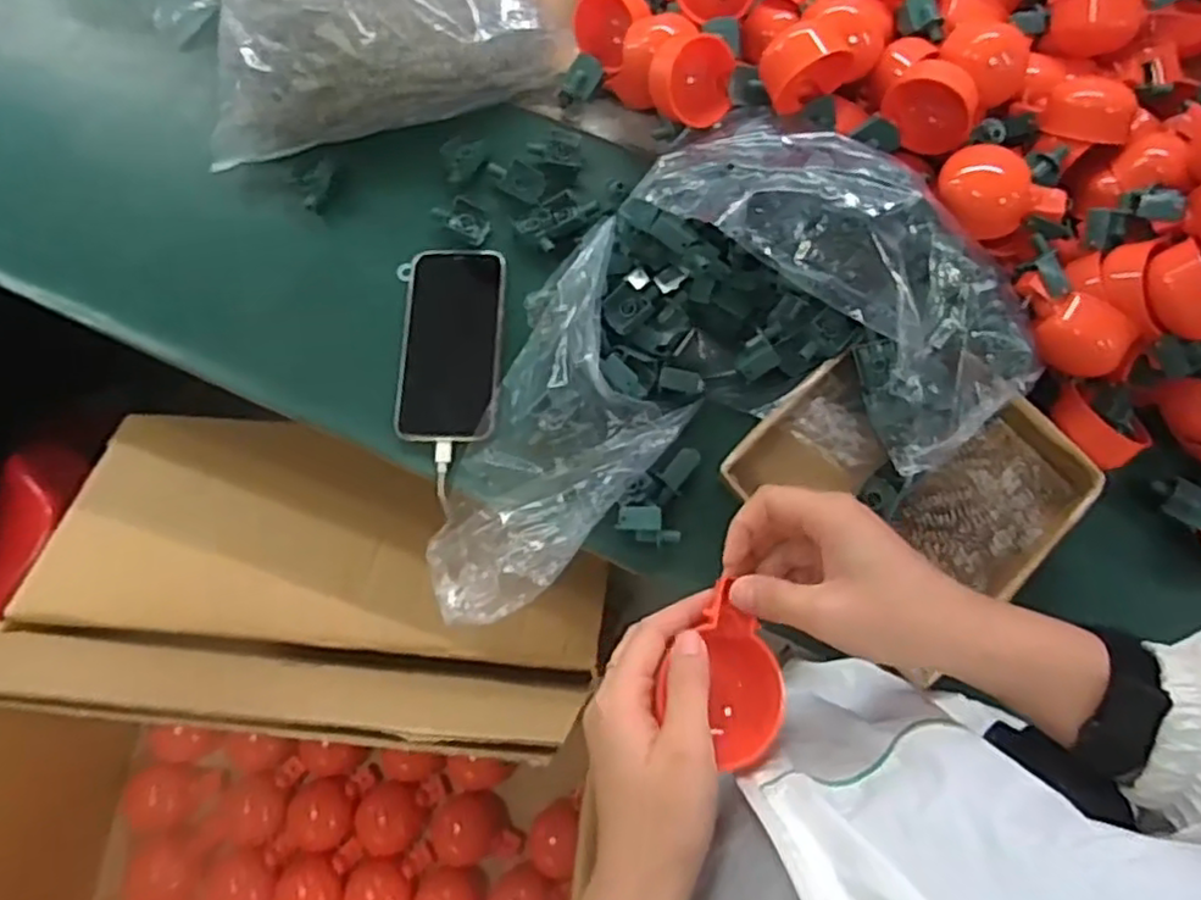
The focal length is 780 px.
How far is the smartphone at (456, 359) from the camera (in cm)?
59.3
